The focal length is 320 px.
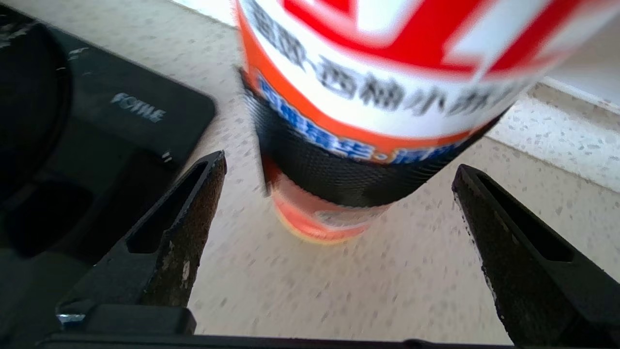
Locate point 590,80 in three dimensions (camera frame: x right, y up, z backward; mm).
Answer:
(127, 44, -143)

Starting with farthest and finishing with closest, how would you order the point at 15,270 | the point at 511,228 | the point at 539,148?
1. the point at 539,148
2. the point at 15,270
3. the point at 511,228

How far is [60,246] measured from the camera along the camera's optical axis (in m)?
0.15

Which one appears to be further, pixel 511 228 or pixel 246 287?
pixel 246 287

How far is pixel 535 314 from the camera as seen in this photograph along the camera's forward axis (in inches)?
2.84

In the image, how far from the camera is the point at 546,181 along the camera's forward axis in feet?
0.64

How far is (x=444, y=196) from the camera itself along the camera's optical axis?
7.50 inches

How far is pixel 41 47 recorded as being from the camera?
0.19 meters

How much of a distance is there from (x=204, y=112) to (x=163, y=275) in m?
0.14

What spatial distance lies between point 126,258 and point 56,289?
11.0cm

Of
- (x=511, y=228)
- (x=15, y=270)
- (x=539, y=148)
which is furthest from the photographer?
(x=539, y=148)

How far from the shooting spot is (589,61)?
0.14m

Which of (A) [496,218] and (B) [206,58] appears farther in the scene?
(B) [206,58]

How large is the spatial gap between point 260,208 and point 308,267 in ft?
0.14

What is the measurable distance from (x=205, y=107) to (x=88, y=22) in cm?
10.4

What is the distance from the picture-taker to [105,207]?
0.533ft

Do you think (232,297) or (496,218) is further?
(232,297)

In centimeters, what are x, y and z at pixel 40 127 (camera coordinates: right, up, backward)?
(-15.2, 2.8, -17.5)

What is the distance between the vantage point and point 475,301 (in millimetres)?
169

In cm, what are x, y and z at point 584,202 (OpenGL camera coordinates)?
(16.8, -1.6, -19.3)

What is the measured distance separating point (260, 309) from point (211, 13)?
187mm

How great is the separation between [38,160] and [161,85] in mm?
77

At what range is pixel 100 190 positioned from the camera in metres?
0.17
